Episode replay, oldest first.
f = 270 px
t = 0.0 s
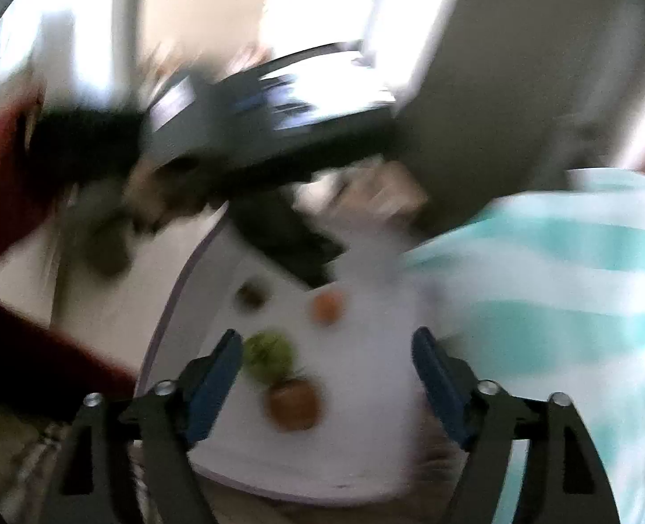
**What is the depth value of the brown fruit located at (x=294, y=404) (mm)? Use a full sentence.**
The brown fruit located at (x=294, y=404) appears at a camera distance of 252 mm.

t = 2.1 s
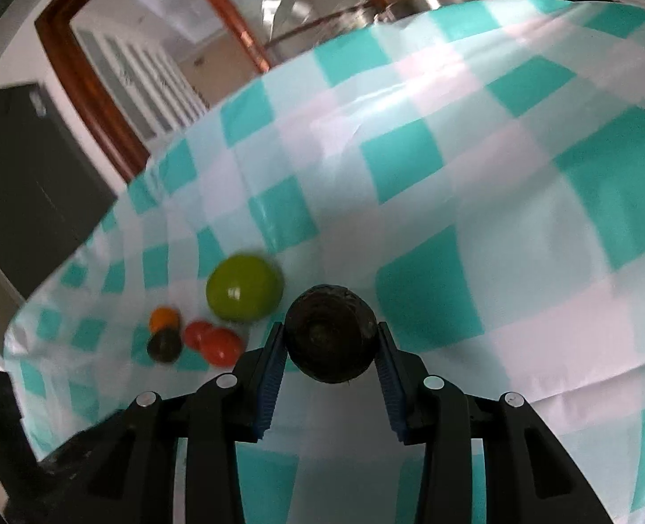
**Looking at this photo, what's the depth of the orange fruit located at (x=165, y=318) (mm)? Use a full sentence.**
The distance from the camera to the orange fruit located at (x=165, y=318) comes out to 270 mm.

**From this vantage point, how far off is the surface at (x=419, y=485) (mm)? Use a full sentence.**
The z-distance from the camera to the surface at (x=419, y=485) is 86 mm.

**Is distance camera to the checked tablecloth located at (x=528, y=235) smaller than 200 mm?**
yes

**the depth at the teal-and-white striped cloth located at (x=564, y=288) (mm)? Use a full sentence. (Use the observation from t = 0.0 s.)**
Relative to the camera, the teal-and-white striped cloth located at (x=564, y=288) sits at a depth of 189 mm.

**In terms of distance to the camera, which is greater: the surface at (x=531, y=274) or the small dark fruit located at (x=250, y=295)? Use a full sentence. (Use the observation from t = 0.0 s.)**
Comparing the small dark fruit located at (x=250, y=295) and the surface at (x=531, y=274), the more distant object is the small dark fruit located at (x=250, y=295).

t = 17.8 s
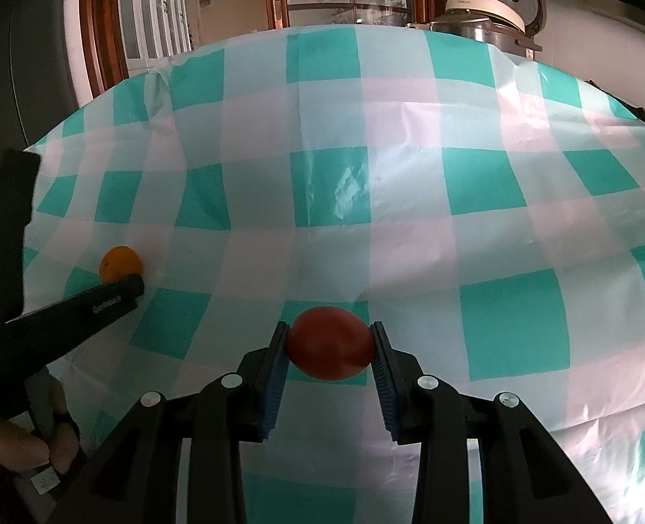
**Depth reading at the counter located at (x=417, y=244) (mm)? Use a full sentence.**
The z-distance from the camera to the counter located at (x=417, y=244) is 172 mm.

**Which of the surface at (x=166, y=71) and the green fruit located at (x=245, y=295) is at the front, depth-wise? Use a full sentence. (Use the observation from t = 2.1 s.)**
The nearer to the camera, of the surface at (x=166, y=71) and the green fruit located at (x=245, y=295), is the green fruit located at (x=245, y=295).

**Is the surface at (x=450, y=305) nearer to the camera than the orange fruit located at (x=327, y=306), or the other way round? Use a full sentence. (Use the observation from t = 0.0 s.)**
In the depth comparison of the orange fruit located at (x=327, y=306) and the surface at (x=450, y=305), the closer one is the surface at (x=450, y=305).

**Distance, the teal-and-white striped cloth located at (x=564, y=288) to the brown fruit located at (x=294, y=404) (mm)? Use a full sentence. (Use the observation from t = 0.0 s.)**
Measured in 3D, the distance from the teal-and-white striped cloth located at (x=564, y=288) to the brown fruit located at (x=294, y=404) is 297 mm.

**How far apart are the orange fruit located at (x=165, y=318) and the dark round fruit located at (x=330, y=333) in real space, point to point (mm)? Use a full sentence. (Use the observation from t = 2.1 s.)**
As the crow flies, the orange fruit located at (x=165, y=318) to the dark round fruit located at (x=330, y=333) is 250 mm.

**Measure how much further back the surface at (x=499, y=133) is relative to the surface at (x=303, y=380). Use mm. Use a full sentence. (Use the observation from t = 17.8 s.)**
The surface at (x=499, y=133) is more remote from the camera than the surface at (x=303, y=380) by 27 mm.

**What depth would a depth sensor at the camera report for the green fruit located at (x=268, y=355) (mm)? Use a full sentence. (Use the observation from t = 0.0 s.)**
The range from the camera to the green fruit located at (x=268, y=355) is 286 mm.

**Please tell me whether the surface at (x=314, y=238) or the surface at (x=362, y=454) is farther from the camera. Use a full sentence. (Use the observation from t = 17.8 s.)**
For the surface at (x=314, y=238) versus the surface at (x=362, y=454), the deeper object is the surface at (x=314, y=238).

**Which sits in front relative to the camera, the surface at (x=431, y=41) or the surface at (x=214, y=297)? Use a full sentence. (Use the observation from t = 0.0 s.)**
Between the surface at (x=431, y=41) and the surface at (x=214, y=297), the one that comes first in depth is the surface at (x=214, y=297).

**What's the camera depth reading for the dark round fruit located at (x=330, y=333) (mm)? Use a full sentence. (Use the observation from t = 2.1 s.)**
Relative to the camera, the dark round fruit located at (x=330, y=333) sits at a depth of 103 mm.

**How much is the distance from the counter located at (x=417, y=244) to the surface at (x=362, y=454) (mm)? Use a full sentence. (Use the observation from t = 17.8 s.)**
The segment joining the counter located at (x=417, y=244) and the surface at (x=362, y=454) has a length of 131 mm.

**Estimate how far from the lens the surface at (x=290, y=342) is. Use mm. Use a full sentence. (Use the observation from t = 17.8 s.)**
From the look of it, the surface at (x=290, y=342) is 106 mm from the camera.

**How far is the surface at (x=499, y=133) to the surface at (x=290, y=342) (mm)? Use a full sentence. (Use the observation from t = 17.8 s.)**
Between the surface at (x=499, y=133) and the surface at (x=290, y=342), the distance is 211 mm.

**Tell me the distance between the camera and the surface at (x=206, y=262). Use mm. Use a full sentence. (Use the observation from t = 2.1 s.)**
From the lens, the surface at (x=206, y=262) is about 297 mm away.

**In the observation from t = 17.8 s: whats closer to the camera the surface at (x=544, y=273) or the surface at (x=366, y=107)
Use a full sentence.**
Between the surface at (x=544, y=273) and the surface at (x=366, y=107), the one that comes first in depth is the surface at (x=544, y=273).

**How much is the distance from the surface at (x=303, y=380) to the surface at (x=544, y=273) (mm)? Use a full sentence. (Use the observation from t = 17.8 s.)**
The vector from the surface at (x=303, y=380) to the surface at (x=544, y=273) has a length of 144 mm.

